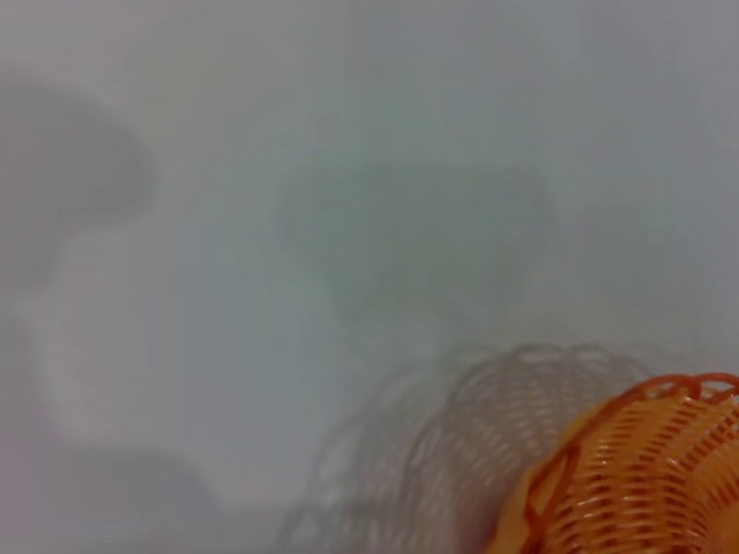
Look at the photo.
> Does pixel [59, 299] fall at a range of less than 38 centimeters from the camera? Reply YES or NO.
YES
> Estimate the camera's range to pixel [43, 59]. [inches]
Depth: 6.9 inches.
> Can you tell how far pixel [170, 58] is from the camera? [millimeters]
Approximately 196 millimeters.
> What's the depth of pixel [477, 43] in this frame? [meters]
0.272 meters, roughly.
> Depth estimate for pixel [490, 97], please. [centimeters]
27.0 centimeters.
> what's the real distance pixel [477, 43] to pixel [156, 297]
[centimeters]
Approximately 16.3 centimeters.
